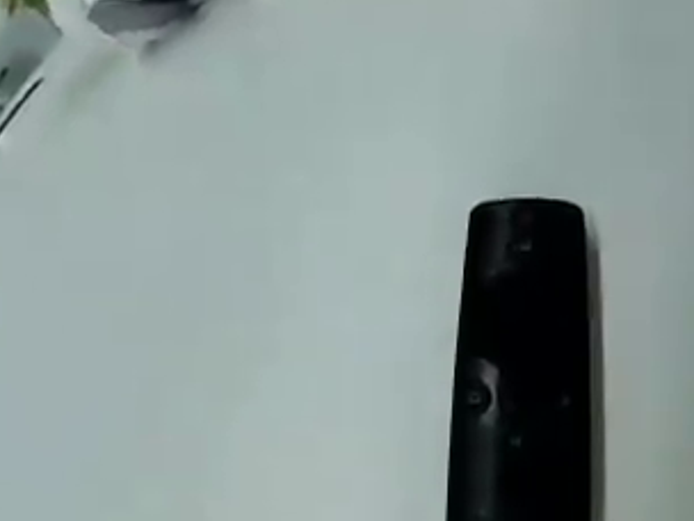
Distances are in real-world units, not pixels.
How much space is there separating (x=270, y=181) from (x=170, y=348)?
0.274 ft

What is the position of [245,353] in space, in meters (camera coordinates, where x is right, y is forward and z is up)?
(-0.039, 0.177, -0.032)

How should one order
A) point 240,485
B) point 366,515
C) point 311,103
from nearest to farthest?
1. point 366,515
2. point 240,485
3. point 311,103

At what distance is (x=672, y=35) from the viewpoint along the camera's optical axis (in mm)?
196

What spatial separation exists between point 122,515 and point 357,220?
0.498 feet

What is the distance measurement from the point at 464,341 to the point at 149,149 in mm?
259

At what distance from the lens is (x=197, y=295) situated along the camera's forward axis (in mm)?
203

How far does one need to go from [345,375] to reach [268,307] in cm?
4.6

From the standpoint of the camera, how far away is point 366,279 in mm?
172

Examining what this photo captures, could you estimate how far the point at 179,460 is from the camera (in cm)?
16.7

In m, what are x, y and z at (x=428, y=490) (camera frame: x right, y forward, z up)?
(0.021, 0.126, -0.065)

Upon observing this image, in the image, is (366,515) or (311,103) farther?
(311,103)

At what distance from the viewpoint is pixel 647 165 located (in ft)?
0.51

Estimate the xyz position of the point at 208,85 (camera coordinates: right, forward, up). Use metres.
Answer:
(-0.102, 0.309, 0.121)

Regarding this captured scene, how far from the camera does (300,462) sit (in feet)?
0.48

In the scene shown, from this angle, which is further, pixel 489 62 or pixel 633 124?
pixel 489 62

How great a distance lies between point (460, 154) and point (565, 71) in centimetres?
7.0

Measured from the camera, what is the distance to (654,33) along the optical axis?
20.0 cm

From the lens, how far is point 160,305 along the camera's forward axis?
212mm

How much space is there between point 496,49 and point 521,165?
8.6cm

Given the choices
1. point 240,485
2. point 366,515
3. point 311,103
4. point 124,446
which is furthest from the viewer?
point 311,103

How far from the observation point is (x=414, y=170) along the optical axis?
7.54 inches

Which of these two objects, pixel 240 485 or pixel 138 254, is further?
pixel 138 254
